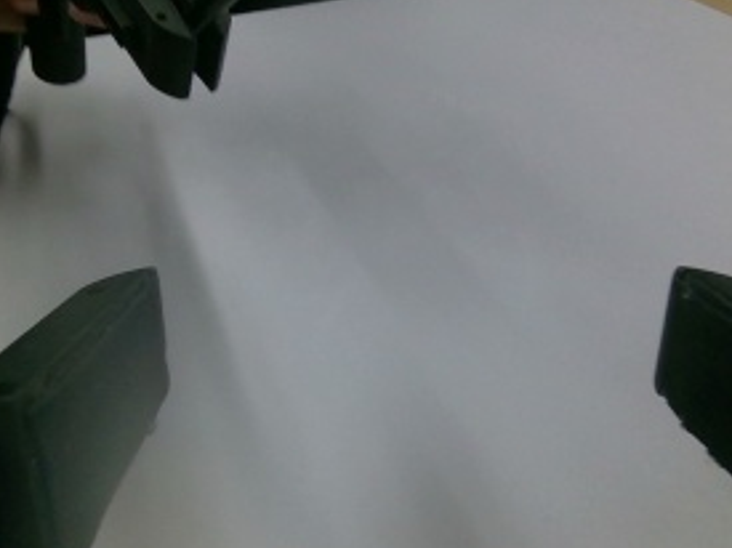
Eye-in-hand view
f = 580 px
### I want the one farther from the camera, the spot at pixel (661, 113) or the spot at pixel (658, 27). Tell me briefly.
The spot at pixel (658, 27).

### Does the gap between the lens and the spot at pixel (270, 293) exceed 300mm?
No

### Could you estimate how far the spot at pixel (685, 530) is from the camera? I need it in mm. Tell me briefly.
162mm or so.

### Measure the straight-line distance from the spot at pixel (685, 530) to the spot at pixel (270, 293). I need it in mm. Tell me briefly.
~160mm

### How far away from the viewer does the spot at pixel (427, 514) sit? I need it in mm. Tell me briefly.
About 169mm.

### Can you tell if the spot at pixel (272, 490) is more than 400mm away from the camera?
No

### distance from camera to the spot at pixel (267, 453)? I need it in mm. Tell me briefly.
I'd say 185mm.

